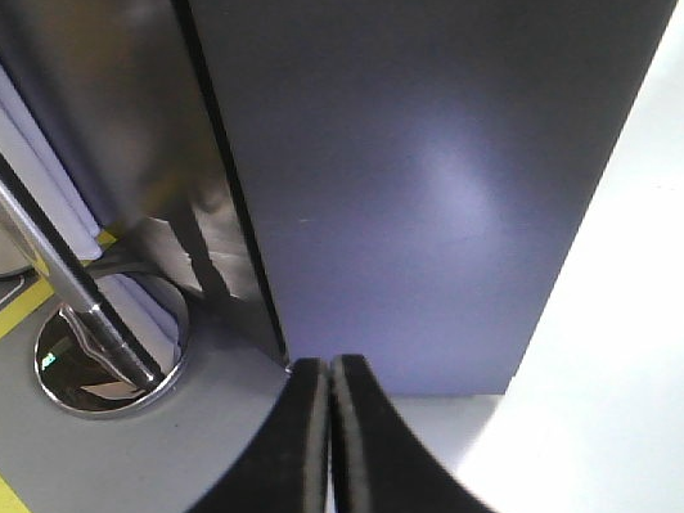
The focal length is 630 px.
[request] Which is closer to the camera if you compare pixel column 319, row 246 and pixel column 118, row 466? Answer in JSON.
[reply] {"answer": "pixel column 319, row 246"}
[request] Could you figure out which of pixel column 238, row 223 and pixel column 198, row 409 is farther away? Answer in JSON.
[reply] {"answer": "pixel column 198, row 409"}
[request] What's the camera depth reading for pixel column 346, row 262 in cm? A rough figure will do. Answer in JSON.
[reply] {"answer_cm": 77}
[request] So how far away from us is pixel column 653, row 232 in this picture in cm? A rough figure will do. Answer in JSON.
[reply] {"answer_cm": 127}
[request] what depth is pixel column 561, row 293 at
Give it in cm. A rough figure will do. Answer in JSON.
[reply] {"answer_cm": 123}
